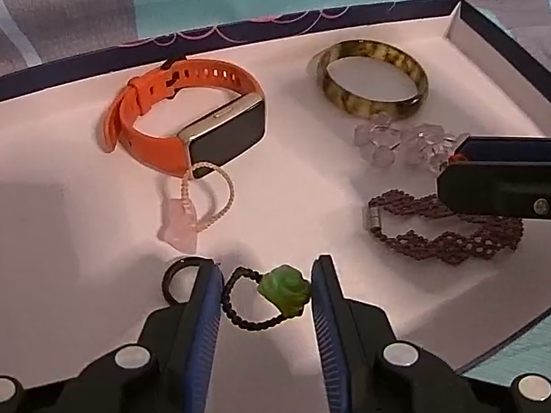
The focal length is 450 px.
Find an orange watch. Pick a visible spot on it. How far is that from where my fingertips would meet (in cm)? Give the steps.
Where the fingertips would meet: pixel (262, 274), depth ~ 13.1 cm
Orange watch: pixel (225, 132), depth ~ 18.4 cm
Forward = object depth - fingertip depth = 18.4 - 13.1 = 5.3 cm
Right of the fingertips ~ -1.5 cm
Down from the fingertips ~ -4.5 cm
Total distance = sqrt(forward**2 + right**2 + down**2) = sqrt(5.3**2 + (-1.5)**2 + (-4.5)**2) = 7.1 cm
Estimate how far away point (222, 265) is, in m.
0.163
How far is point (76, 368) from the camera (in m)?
0.130
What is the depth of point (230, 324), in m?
0.147
